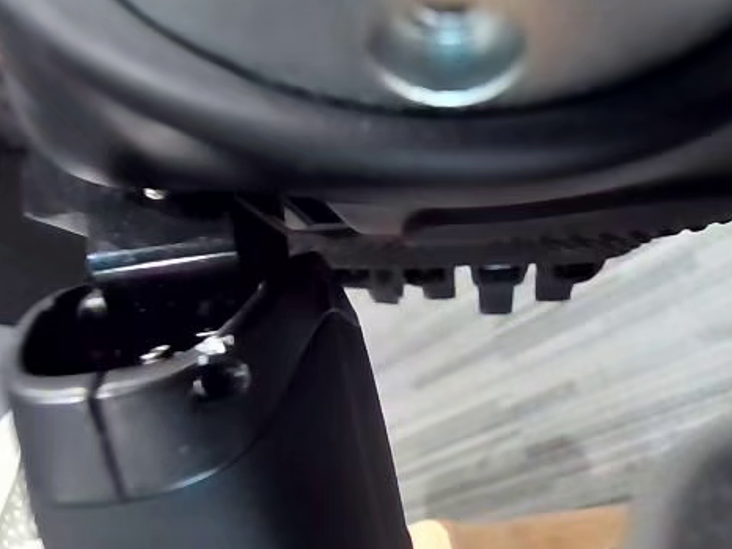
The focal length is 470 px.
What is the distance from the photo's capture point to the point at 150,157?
0.209ft

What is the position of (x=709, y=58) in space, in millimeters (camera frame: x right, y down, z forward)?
(39, -24, 52)

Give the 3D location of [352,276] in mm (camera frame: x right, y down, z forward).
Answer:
(-2, 1, 87)

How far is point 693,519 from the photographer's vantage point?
39 mm

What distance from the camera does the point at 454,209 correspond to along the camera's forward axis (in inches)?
2.64

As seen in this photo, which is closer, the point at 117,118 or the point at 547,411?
the point at 117,118

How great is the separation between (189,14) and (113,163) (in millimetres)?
23

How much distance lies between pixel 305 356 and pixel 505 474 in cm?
85.8

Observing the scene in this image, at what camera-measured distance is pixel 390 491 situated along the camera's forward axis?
0.078 meters

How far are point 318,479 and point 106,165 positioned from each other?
49 millimetres

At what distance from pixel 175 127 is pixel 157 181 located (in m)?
0.010

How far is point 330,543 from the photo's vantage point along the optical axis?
6.3 centimetres

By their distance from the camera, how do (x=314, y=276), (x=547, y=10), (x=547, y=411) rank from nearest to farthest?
(x=547, y=10) → (x=314, y=276) → (x=547, y=411)

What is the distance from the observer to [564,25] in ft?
0.164

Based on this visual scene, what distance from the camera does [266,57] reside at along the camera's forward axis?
5.5 cm

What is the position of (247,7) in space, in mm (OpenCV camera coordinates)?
(-12, -26, 52)

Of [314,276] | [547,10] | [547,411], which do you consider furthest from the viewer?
[547,411]

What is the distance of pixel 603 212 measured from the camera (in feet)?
0.216

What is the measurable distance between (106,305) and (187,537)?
1.28 inches

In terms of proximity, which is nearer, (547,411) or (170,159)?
(170,159)

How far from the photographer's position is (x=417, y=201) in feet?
0.211

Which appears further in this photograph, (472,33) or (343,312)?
(343,312)

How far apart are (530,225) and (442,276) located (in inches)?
0.94
